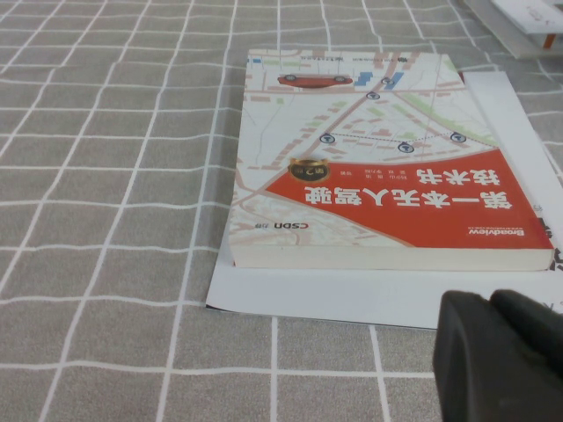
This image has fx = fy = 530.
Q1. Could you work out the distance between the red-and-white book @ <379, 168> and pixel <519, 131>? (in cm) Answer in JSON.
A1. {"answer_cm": 12.3}

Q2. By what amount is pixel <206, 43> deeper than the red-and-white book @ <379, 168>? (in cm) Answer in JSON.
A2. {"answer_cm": 19.1}

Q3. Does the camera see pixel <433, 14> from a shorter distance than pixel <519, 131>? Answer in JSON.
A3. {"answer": false}

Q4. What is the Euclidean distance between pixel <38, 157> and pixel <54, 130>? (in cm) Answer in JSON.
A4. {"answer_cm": 3.6}

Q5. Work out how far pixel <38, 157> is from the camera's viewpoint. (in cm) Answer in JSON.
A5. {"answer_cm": 38.7}

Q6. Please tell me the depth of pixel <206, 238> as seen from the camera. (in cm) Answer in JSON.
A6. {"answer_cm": 31.5}

